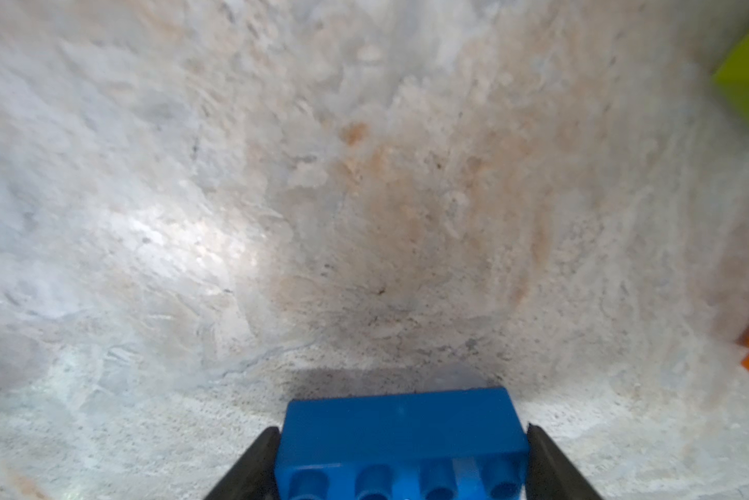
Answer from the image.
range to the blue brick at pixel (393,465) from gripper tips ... 0.5 inches
